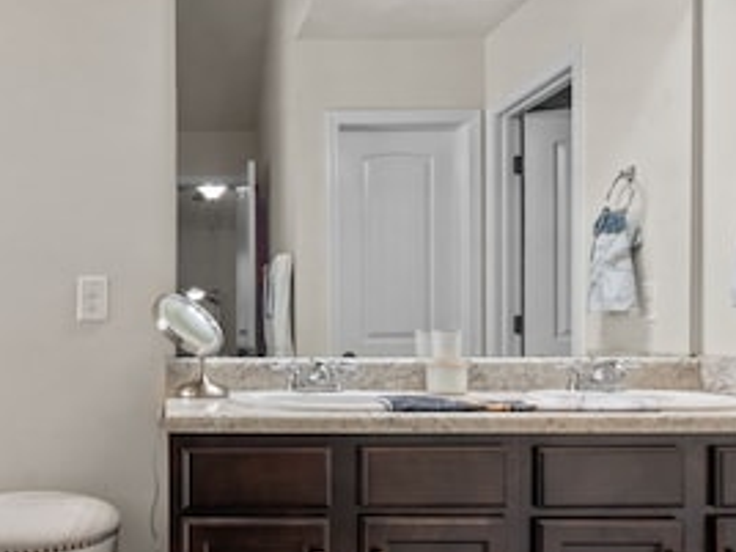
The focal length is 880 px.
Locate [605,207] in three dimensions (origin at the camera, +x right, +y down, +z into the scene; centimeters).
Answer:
(66, -19, 264)

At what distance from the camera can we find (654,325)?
2.61 m

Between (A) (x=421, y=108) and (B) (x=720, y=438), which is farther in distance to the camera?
(A) (x=421, y=108)

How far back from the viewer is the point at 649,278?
2610 millimetres

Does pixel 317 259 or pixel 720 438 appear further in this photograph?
pixel 317 259

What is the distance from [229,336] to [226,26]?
0.86 metres

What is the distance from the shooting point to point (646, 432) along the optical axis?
2.02 m

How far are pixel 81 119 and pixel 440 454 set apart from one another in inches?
53.4

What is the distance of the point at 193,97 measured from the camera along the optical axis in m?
2.46

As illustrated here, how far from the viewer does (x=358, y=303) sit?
2.50 metres

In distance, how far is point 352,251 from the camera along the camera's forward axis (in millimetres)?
2497

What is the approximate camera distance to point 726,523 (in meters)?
2.03

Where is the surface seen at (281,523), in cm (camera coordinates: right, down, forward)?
(-19, 54, 188)

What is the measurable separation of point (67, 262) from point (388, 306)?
2.99 feet

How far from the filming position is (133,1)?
247 cm

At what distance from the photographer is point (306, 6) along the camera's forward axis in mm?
2532

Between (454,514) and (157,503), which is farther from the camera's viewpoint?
(157,503)

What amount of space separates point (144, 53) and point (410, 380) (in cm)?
118

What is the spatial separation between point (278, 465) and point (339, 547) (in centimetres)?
22

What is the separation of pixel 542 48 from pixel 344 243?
0.78 meters

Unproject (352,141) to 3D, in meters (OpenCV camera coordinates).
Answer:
(-0.05, -0.37, 2.52)
